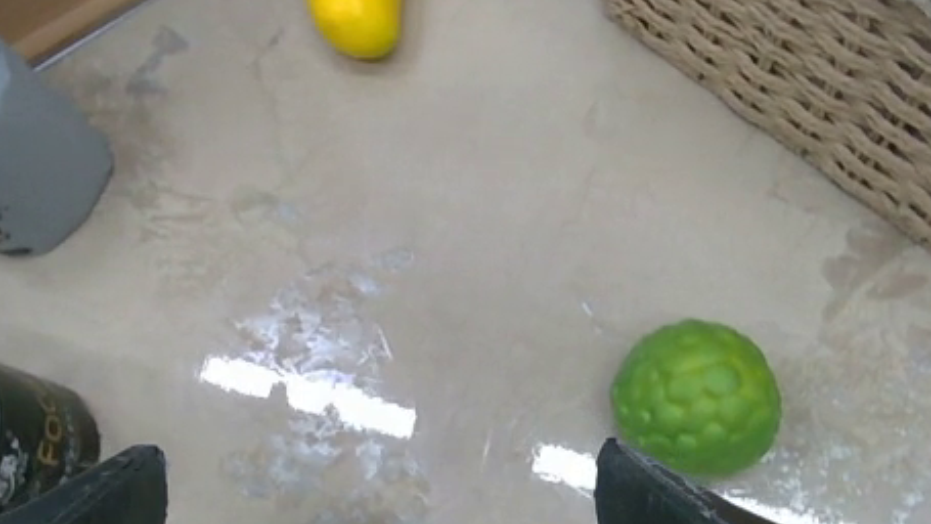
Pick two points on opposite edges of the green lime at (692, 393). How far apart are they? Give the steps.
Physical span ≈ 7.3 cm
Edges: (627, 357), (774, 439)
Span in the image = √((774 − 627)² + (439 − 357)²) = 168 px
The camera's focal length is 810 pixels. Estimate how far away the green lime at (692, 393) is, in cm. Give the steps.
Depth = focal length × physical span ÷ span in the image = 810 × 7.3 ÷ 168 = 35.2 cm
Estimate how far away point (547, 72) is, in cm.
48.5
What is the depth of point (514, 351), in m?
0.444
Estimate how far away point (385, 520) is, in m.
0.436
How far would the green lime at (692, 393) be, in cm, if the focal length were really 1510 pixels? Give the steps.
Depth = focal length × physical span ÷ span in the image = 1510 × 7.3 ÷ 168 = 65.6 cm
